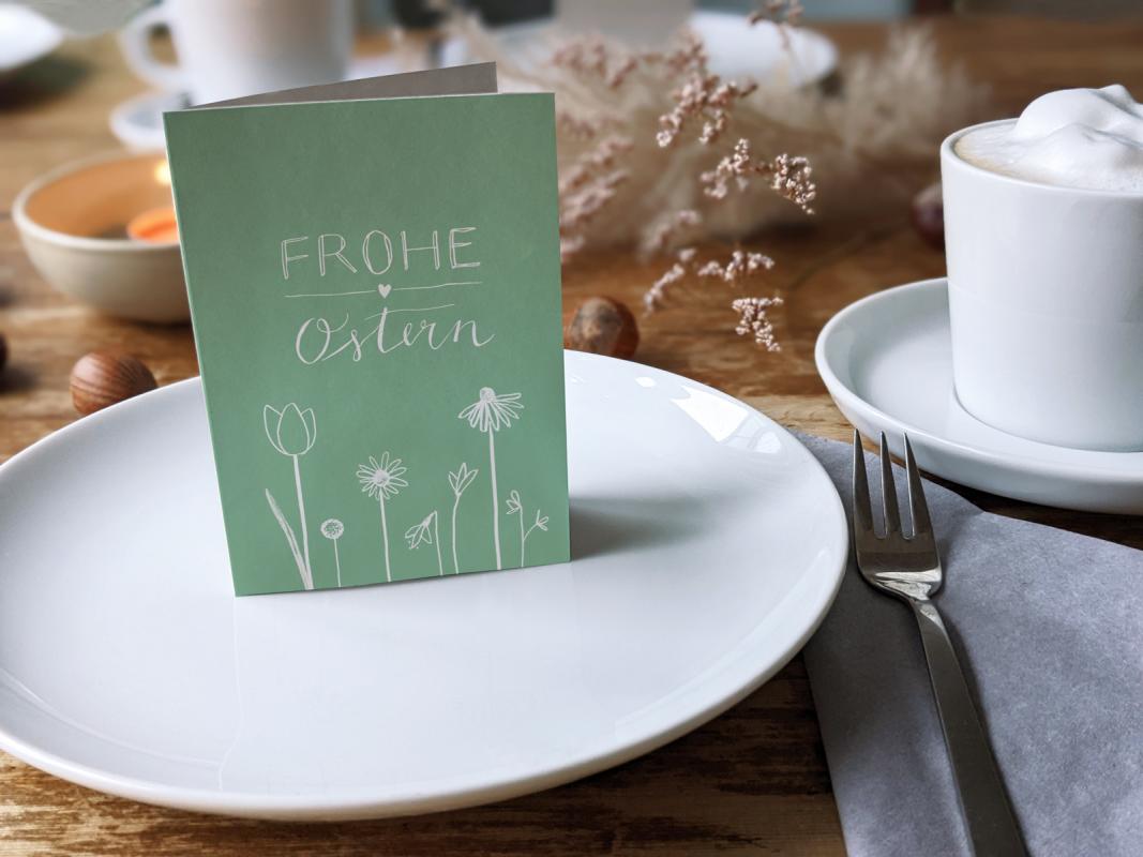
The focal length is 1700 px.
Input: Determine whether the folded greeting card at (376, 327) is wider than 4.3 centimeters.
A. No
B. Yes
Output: B.
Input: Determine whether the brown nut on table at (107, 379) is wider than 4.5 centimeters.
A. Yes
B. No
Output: B.
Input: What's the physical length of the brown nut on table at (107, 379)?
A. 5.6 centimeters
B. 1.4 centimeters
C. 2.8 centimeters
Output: C.
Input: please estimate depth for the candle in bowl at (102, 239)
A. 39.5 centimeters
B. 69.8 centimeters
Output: B.
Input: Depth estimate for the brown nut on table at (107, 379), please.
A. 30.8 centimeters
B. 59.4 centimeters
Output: B.
